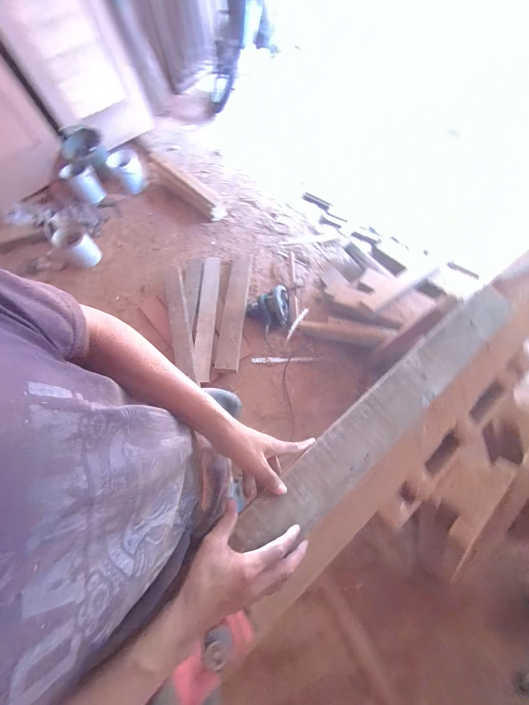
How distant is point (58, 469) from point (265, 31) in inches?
81.47

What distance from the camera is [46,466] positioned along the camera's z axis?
6.95 inches

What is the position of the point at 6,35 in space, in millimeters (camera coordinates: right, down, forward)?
(-1078, -1326, 1122)

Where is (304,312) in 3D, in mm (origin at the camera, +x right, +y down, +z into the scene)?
(200, -202, 1345)

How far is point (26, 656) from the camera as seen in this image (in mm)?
148

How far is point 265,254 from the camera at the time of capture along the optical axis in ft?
5.029

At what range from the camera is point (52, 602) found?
0.535ft

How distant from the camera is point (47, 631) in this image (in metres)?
0.158

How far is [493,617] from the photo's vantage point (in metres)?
0.879

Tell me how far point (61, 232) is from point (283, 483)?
1729 millimetres

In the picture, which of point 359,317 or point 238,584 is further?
point 359,317

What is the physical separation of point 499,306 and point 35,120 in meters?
2.203

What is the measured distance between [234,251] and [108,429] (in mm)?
1492

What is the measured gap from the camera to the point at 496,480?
1.784 ft

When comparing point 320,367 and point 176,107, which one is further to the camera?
point 176,107

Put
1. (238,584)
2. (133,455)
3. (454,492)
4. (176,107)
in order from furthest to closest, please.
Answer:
(176,107) > (454,492) > (238,584) > (133,455)

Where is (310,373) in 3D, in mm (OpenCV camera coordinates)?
(223, 105, 1309)

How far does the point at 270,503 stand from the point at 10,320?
1.254 ft

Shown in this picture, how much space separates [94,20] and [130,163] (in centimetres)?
59.1

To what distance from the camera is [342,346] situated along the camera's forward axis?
1.256 m

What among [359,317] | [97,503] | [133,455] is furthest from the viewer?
[359,317]

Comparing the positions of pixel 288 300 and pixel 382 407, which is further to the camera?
pixel 288 300

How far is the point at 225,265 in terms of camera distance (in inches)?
59.10
